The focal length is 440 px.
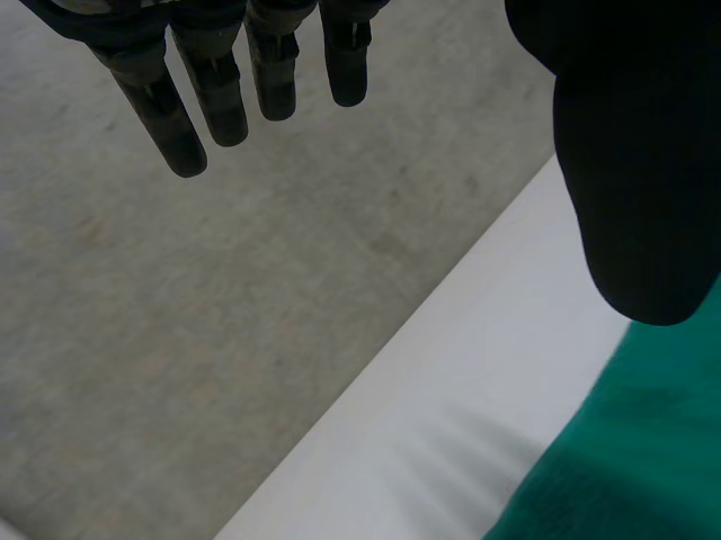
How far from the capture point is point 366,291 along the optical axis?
680mm

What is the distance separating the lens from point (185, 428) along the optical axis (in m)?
0.60

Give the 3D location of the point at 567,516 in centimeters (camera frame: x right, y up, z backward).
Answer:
(11.0, -13.1, -23.5)

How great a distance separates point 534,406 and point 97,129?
0.62m

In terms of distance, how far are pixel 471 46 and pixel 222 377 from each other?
66.7cm

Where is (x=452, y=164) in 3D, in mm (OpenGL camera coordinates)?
(149, 180, -728)

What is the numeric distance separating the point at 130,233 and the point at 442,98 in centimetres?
52.2

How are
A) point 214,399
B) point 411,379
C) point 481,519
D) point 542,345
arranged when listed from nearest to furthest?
point 481,519
point 542,345
point 411,379
point 214,399

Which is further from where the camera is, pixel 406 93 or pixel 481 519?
pixel 406 93

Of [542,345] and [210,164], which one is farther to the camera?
[210,164]

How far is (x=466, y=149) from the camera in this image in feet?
2.42

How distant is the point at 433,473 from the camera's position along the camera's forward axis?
1.138 ft

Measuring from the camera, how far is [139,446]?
58.6cm

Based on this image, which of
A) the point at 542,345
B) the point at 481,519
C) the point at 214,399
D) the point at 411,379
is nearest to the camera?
the point at 481,519

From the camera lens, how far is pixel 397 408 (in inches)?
18.82

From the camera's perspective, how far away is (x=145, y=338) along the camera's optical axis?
594 millimetres

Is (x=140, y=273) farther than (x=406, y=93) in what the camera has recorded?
No

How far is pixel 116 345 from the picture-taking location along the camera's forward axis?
0.58 meters

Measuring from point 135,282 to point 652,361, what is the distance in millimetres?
583

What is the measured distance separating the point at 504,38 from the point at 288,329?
0.62 meters

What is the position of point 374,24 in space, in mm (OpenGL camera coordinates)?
(20, 399, -700)

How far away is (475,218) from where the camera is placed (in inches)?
28.99

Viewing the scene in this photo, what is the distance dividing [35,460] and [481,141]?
0.79 m
